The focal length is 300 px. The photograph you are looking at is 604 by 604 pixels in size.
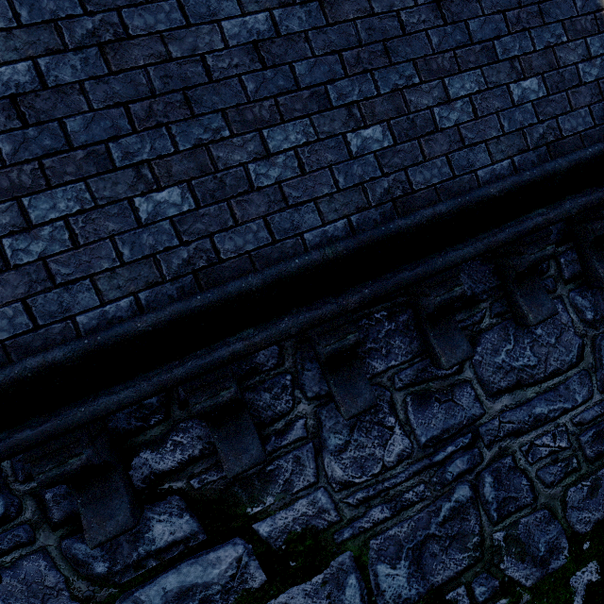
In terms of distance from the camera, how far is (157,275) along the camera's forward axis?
1907 mm

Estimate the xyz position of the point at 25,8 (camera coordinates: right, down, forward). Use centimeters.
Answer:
(-163, -173, 178)

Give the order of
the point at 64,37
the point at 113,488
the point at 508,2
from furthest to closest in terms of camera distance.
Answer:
the point at 508,2 > the point at 113,488 > the point at 64,37

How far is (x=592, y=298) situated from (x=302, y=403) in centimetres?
329

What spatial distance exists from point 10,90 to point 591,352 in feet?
17.4

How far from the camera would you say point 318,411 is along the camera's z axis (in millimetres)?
2615

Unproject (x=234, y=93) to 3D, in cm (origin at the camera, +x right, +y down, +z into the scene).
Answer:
(-45, -139, 202)

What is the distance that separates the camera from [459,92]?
2.36 m

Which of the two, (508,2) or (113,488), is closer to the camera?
(113,488)

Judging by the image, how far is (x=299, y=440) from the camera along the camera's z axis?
258 centimetres

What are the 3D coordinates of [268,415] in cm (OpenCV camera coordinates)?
(-28, 95, 253)

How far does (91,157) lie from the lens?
6.04 ft

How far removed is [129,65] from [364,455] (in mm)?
3383

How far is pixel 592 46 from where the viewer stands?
2.63m

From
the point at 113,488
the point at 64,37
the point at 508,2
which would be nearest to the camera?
the point at 64,37

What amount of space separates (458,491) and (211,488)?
7.47 feet

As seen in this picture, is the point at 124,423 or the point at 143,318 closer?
the point at 143,318

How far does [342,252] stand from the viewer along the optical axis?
6.86 ft

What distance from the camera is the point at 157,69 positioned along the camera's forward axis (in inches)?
75.7

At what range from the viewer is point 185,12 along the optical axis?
77.2 inches

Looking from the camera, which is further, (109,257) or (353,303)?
(353,303)

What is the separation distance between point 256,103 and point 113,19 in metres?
0.97

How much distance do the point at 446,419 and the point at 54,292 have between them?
3256mm
